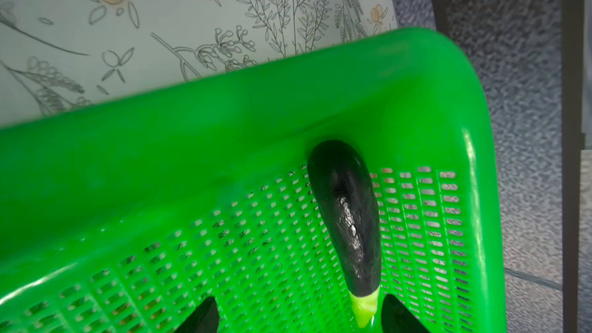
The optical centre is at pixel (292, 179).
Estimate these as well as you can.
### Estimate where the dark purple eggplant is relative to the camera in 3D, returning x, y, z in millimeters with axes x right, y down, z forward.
(31, 22, 139)

